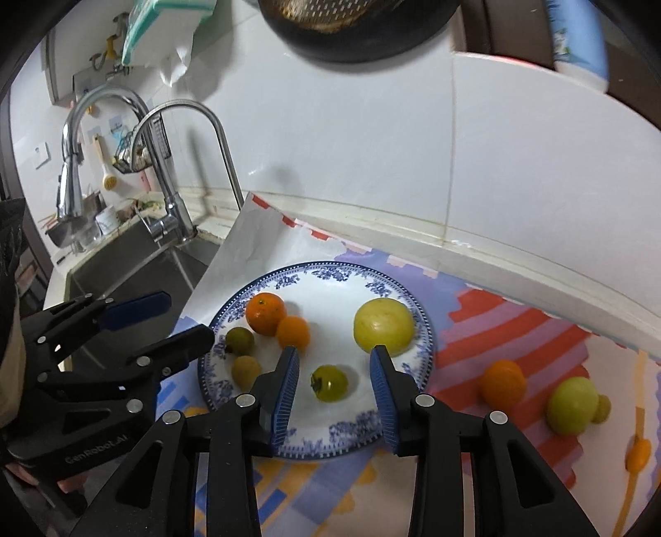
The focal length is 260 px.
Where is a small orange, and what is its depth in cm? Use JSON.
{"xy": [265, 310], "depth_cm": 22.9}
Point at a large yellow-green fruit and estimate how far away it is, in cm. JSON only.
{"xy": [382, 321], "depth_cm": 19.2}
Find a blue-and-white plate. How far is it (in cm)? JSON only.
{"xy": [326, 293], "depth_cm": 27.6}
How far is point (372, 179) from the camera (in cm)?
27.2
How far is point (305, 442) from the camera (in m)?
0.156
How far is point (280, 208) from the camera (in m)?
0.380
